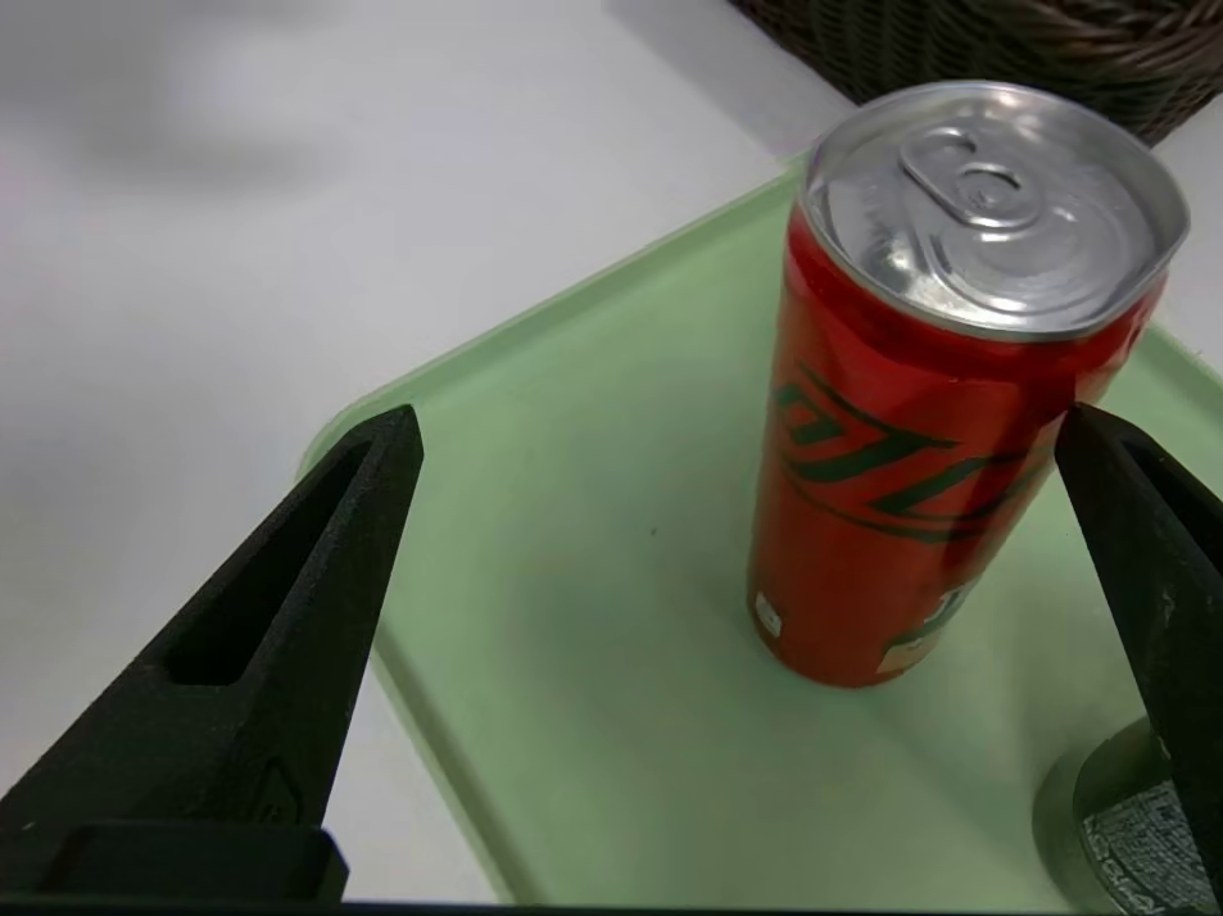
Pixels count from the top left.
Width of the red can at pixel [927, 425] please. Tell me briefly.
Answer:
Width-wise, the red can at pixel [927, 425] comes in at 5.2 centimetres.
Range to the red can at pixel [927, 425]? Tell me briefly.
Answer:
The camera sees the red can at pixel [927, 425] at a depth of 13.0 centimetres.
